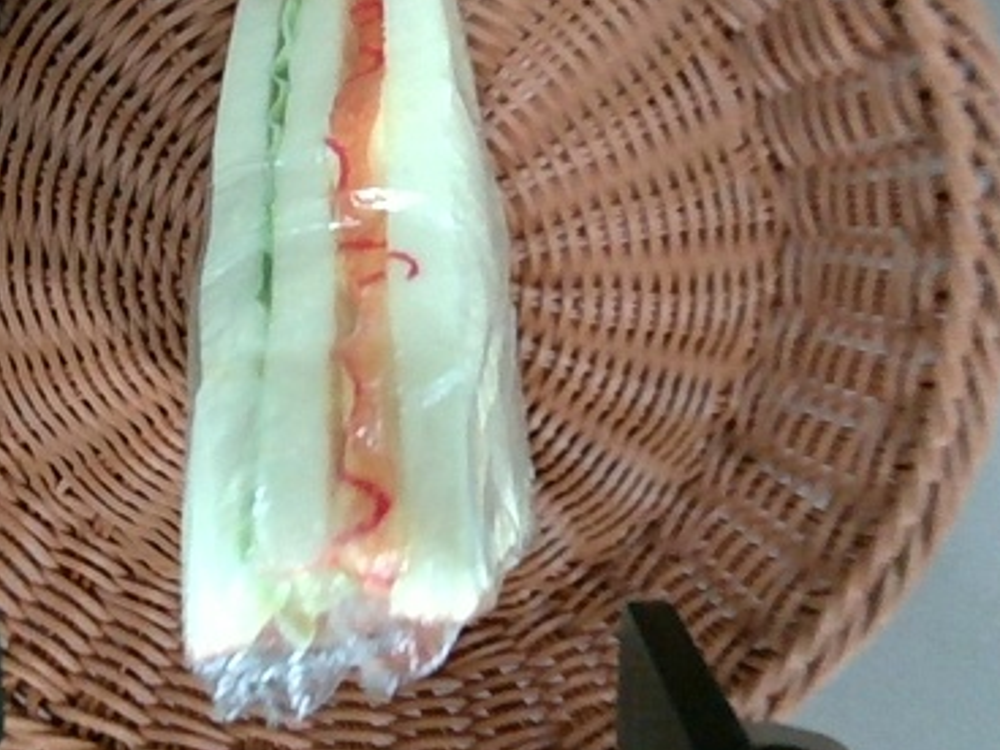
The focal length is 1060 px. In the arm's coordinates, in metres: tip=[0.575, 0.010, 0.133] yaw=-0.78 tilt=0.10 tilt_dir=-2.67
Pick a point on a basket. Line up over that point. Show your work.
Basket: pixel (797, 20)
Going straight down, the gripper lands at: (322, 585)
Gap right in the image ≈ 0.100 m
Gap up in the image ≈ 0.086 m
Image right, in the arm's axes = (cos(yaw), sin(yaw)) = (cos(-0.78), sin(-0.78)) = (0.711, -0.703)
Image up, in the arm's axes = (-sin(yaw), cos(yaw)) = (0.703, 0.711)
Move = gap right · image right + gap up · image up = 0.100 · (0.711, -0.703) + 0.086 · (0.703, 0.711) = (0.132, -0.009) m
Goal = tip + move = (0.575, 0.010) + (0.132, -0.009) = (0.707, 0.001) m
Length of the move = √(0.132² + (-0.009)²) = 0.132 m
Lined up to begin with (within 0.02 m)? 0.132 ≥ 0.02, so no
